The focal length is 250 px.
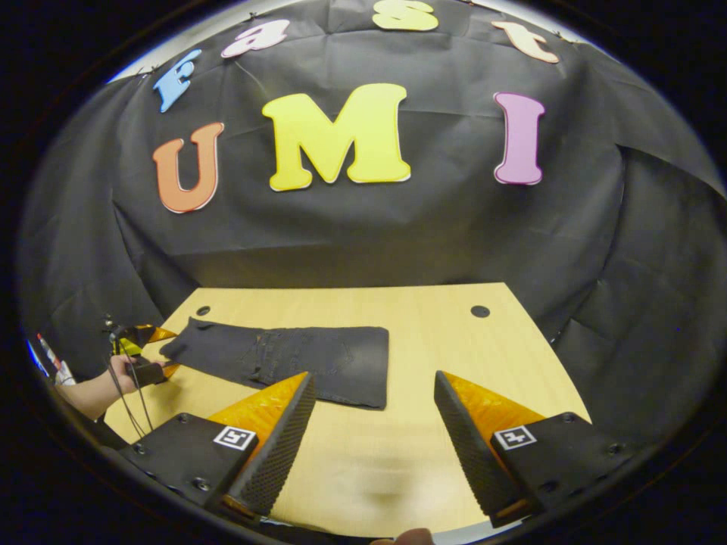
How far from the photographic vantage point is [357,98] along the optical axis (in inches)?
19.83

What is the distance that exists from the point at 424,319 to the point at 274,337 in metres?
0.38

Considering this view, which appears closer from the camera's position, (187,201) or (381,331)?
(381,331)

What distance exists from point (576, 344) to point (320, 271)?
1.05 meters

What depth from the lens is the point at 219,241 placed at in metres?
0.73

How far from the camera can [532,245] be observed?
626 mm

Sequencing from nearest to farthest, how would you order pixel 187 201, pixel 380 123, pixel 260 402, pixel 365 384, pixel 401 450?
1. pixel 260 402
2. pixel 401 450
3. pixel 365 384
4. pixel 380 123
5. pixel 187 201

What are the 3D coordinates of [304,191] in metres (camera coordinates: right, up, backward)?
(-0.170, 0.262, -0.643)

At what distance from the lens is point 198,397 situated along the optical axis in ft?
1.25

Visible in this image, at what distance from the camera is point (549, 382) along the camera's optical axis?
0.35m

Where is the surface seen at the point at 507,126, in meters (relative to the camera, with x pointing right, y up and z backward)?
(0.381, 0.455, -0.461)

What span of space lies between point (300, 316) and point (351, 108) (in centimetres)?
68.0

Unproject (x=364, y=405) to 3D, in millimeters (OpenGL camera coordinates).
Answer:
(-1, -276, -386)

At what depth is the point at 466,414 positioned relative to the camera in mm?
89

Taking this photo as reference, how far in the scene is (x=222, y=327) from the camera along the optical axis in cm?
61.2

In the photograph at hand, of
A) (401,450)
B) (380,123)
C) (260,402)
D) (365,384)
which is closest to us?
(260,402)

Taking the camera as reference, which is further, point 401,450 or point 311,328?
point 311,328

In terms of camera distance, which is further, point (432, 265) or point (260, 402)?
point (432, 265)

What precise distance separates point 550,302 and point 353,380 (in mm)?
757

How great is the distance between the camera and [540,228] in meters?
0.59

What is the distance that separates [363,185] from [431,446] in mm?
690

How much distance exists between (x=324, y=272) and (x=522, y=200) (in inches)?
25.88

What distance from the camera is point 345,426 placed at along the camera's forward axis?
35.2 centimetres
